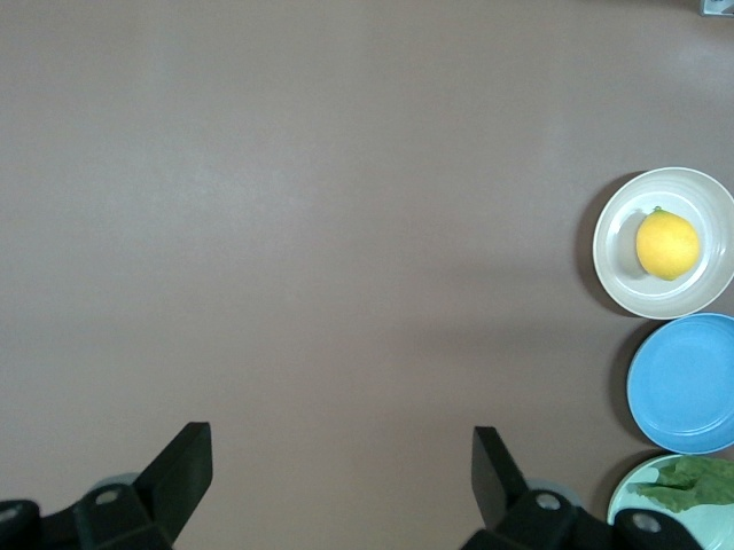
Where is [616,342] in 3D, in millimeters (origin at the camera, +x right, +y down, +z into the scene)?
(339, 86, 609)

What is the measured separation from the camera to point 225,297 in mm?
591

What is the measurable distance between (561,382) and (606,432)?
0.328ft

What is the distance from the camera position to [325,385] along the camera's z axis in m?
0.61

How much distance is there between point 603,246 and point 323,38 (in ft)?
1.48

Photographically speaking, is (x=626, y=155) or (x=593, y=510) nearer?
(x=626, y=155)

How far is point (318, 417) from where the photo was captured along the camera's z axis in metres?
0.61

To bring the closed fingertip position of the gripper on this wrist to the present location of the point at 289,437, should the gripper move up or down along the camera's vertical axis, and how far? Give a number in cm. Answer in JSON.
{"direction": "down", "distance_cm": 15.5}

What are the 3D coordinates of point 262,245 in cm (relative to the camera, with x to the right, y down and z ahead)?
(-14.3, -4.5, 58.5)

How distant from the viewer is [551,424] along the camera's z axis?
0.62 metres

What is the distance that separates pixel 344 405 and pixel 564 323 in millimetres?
321

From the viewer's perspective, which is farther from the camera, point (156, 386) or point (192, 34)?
point (156, 386)

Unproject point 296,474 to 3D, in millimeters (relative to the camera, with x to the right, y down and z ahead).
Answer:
(-104, 273, 619)

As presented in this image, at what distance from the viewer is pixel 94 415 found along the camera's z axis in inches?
23.83

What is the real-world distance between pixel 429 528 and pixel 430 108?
58.0cm

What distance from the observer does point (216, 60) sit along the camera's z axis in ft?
1.83

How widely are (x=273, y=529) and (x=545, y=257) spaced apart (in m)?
0.54

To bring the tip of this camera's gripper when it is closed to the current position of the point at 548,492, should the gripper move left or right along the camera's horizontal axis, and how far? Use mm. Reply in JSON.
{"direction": "right", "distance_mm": 54}

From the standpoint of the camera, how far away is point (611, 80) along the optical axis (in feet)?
1.87

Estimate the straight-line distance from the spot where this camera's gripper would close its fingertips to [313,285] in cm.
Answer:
43.6

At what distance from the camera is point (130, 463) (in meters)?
0.61

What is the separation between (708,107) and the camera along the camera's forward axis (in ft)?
1.89

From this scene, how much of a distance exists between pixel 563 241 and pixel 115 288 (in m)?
0.60

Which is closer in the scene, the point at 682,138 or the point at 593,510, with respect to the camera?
the point at 682,138

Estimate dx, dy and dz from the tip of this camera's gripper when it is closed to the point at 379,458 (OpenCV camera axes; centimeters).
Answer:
(2.2, 18.8, 45.4)
